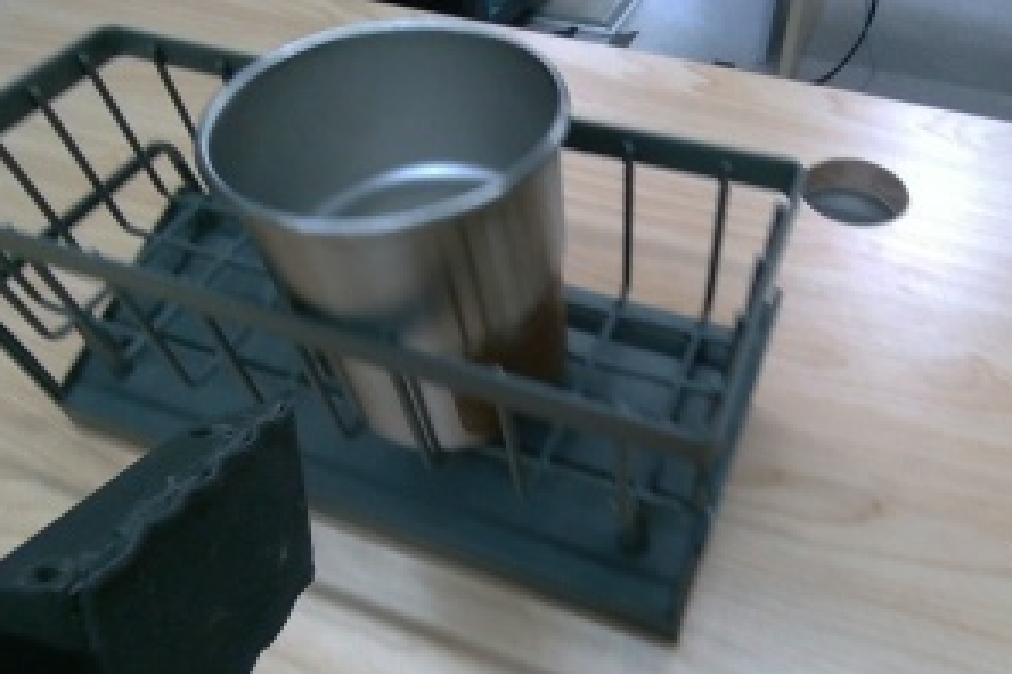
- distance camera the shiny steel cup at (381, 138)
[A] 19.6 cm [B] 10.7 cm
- [A] 19.6 cm
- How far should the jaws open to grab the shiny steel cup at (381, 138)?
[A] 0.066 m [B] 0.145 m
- [A] 0.066 m
